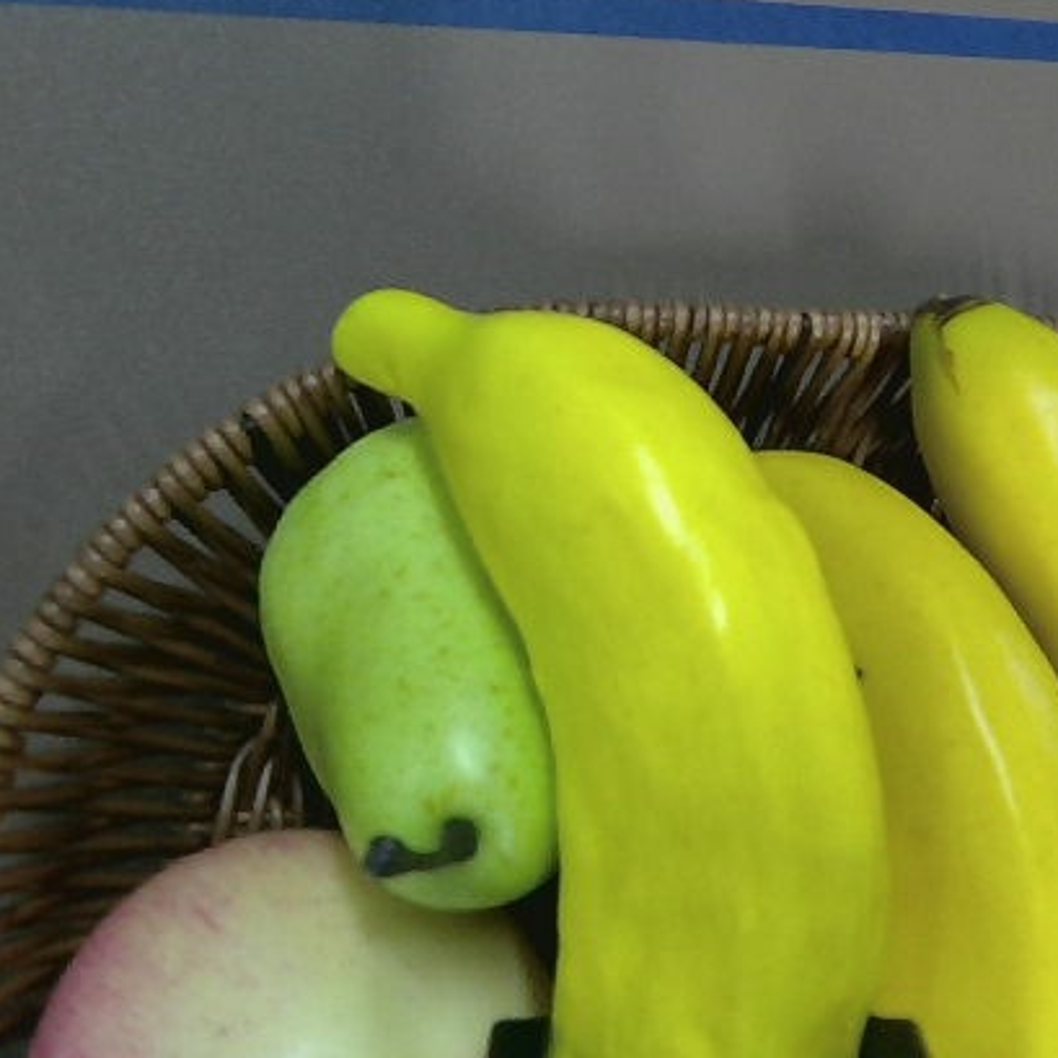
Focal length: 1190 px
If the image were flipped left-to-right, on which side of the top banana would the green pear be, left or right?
Right.
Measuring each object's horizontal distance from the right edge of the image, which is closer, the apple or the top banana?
The top banana.
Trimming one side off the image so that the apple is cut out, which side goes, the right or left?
Left.
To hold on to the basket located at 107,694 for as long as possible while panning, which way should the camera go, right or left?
Left.
